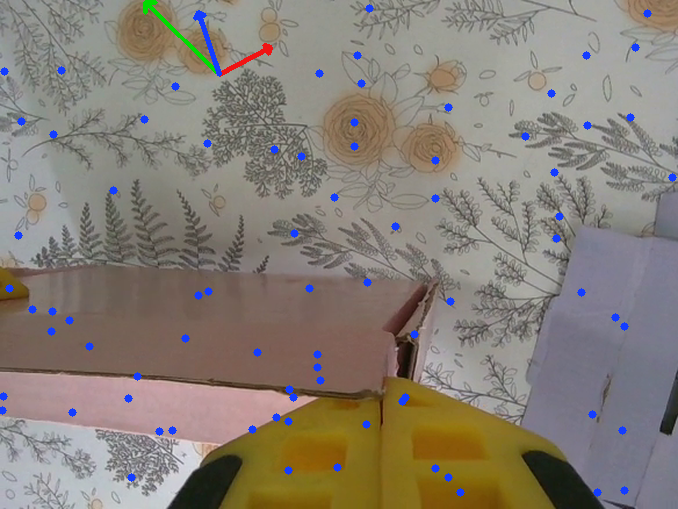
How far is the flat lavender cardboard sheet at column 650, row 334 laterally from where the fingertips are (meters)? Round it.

Right by 0.13 m

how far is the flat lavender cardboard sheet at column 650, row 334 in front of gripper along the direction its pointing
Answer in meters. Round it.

~0.10 m

